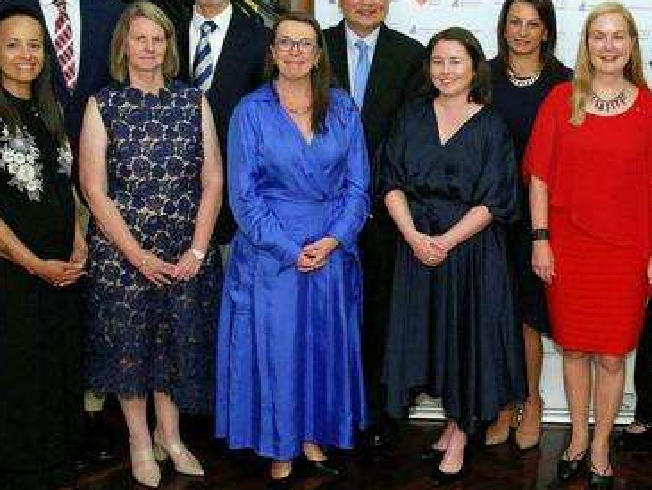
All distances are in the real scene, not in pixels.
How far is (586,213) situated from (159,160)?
143cm

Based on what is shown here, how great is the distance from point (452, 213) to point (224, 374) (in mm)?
953

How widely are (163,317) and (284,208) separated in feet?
1.89

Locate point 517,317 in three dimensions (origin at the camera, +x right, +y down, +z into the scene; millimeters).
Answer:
(705, 268, 3817)

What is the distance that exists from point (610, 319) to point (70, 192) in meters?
1.83

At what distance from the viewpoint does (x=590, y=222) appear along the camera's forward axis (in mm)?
3429

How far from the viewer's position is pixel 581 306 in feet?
11.5

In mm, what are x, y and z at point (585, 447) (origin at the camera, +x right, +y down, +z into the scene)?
(953, 748, 3800)

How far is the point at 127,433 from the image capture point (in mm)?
4351

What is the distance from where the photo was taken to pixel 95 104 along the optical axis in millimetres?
3546

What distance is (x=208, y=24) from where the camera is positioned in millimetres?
4015

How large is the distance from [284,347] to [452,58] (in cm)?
112

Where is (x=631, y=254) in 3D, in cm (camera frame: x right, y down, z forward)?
(103, 4, 343)

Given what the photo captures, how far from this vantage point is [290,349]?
3.63m

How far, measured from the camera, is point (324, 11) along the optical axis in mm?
4586

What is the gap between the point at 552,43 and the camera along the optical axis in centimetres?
373

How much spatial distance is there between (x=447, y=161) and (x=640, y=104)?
2.24 ft

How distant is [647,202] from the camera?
11.2ft
